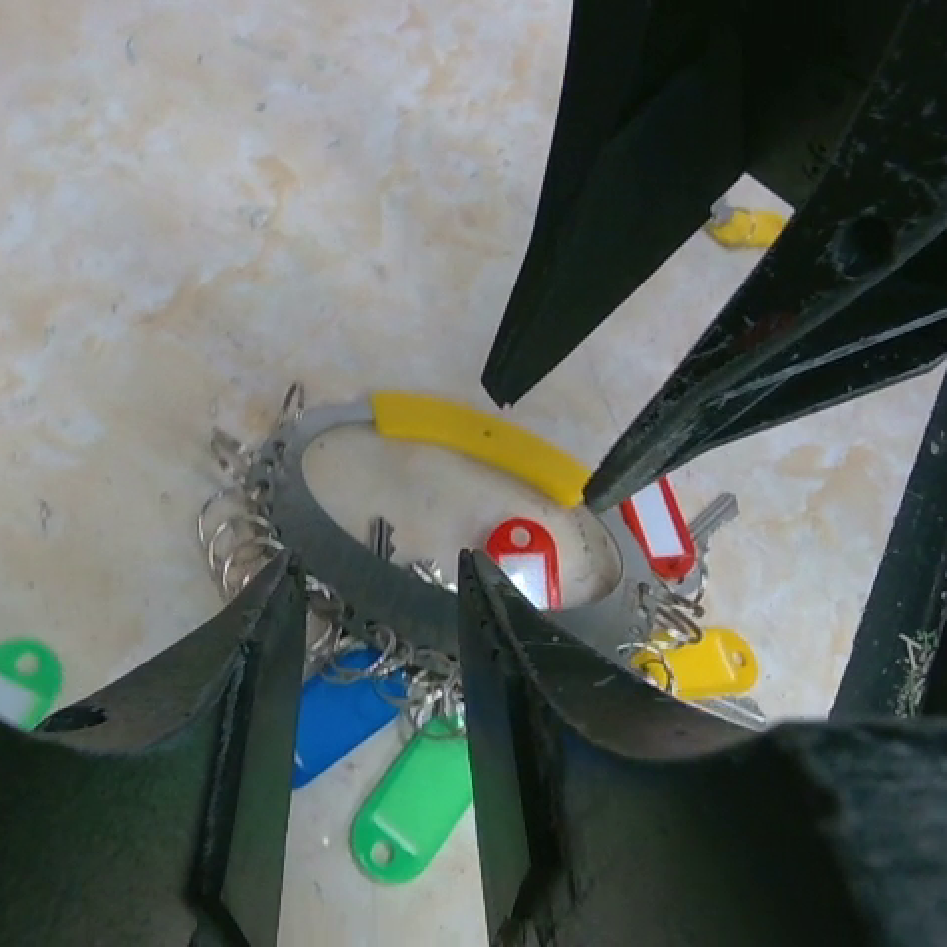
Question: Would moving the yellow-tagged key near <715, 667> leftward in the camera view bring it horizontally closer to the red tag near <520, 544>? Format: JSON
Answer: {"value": "yes"}

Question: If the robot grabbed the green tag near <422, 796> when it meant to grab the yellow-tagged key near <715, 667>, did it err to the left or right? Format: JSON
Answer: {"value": "left"}

